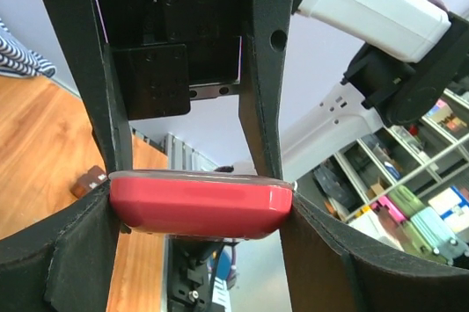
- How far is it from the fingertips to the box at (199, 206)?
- Measured from the fingertips, the box at (199, 206) is 3.8 cm away.
